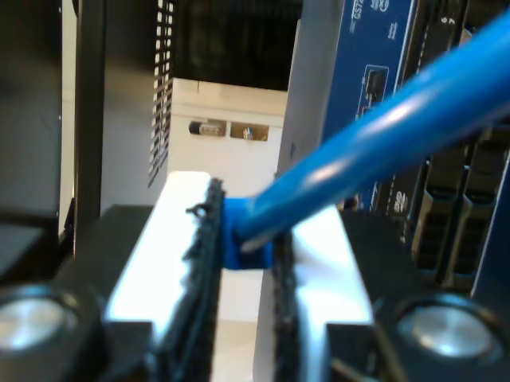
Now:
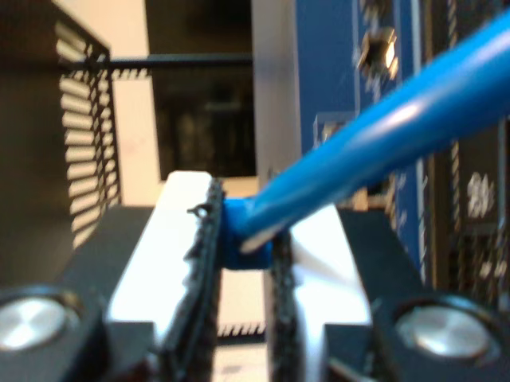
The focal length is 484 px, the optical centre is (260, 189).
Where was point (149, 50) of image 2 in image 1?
out of view
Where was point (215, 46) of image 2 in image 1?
out of view
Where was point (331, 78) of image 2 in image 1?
[337, 133]
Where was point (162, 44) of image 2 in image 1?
out of view
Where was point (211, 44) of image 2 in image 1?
out of view
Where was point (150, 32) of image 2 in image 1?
out of view
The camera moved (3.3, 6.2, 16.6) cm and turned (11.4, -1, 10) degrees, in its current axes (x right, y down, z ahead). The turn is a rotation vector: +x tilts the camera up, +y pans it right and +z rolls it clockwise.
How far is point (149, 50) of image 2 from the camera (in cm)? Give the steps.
Same point in image 1: out of view, so can't triangulate
Depth by eye ≈ 254.0 cm
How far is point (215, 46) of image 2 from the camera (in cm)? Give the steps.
Same point in image 1: out of view, so can't triangulate
Depth by eye ≈ 252.6 cm
